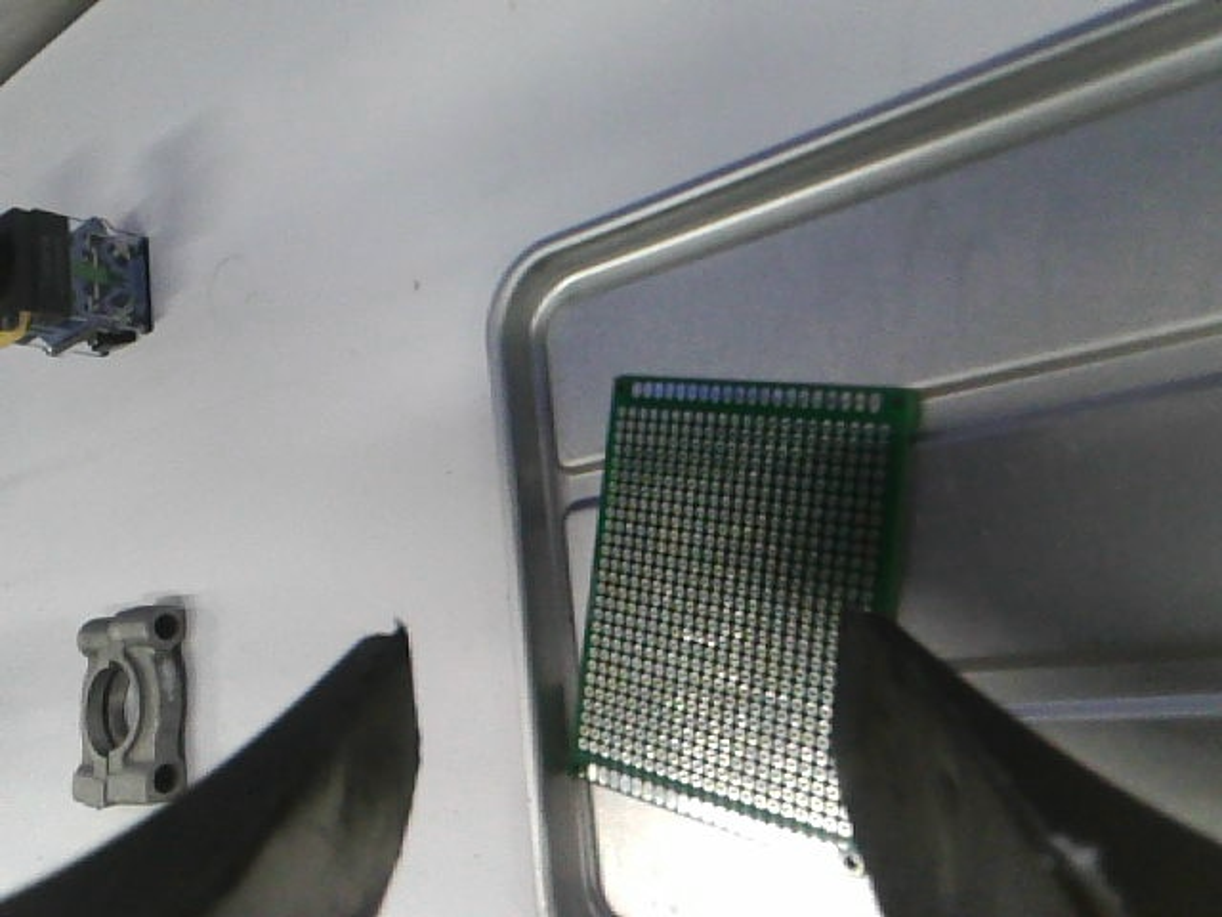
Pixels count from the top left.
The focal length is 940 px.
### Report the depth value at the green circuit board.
approximately 6.7 inches

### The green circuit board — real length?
approximately 3.1 inches

